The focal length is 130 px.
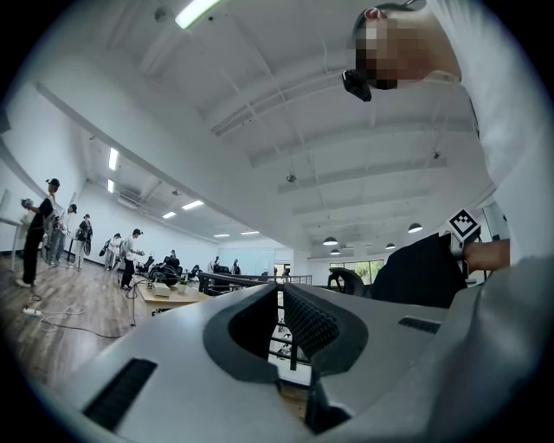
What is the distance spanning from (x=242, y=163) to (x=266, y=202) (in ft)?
4.14

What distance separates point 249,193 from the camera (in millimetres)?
3032

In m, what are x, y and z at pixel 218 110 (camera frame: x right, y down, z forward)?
(-0.960, -1.809, 1.649)

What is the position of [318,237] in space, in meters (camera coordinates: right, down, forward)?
(2.116, 0.858, 6.442)

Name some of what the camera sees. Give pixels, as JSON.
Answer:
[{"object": "garment", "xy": [421, 269]}]

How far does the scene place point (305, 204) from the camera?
499.3 centimetres

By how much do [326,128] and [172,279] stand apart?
349.4cm

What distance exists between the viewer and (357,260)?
5.57 meters

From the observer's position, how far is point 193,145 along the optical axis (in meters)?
1.72

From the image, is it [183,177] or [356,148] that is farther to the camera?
[356,148]

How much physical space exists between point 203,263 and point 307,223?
5475mm

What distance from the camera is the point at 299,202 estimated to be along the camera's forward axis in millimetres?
4818

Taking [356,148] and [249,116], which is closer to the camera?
[249,116]

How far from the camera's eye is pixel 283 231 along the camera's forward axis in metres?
4.57

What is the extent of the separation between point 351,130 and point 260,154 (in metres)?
2.03

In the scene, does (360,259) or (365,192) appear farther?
(360,259)

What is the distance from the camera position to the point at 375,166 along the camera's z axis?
294.2 cm

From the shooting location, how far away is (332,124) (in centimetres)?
201.1
